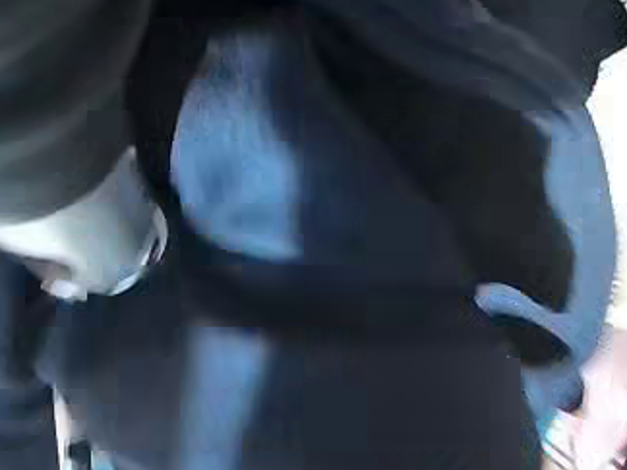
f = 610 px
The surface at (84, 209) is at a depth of 8.1 centimeters.
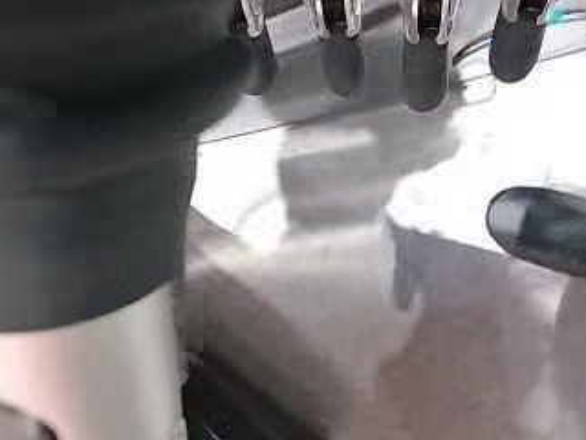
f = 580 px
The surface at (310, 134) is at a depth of 58.9 centimeters.
